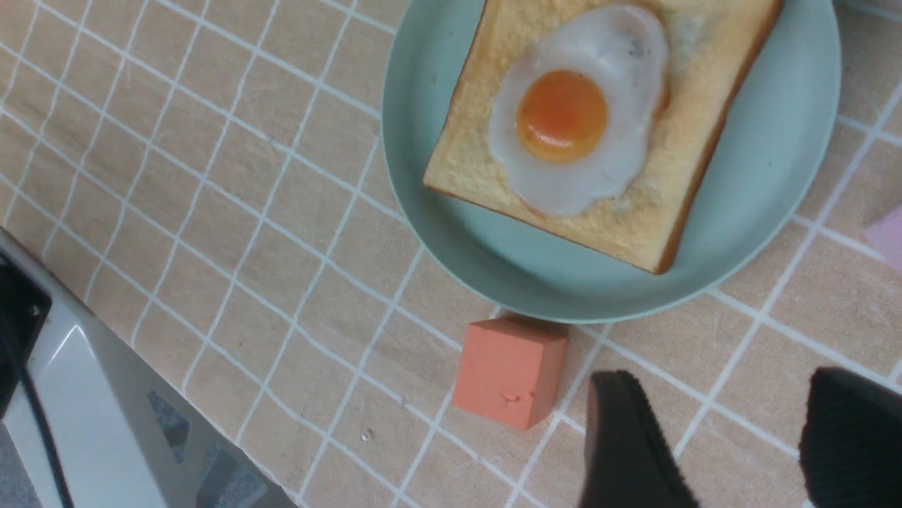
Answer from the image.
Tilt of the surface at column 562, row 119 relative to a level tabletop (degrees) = 5
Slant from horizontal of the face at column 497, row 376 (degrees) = 2
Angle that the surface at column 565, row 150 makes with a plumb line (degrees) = 63
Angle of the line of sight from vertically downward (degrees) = 25
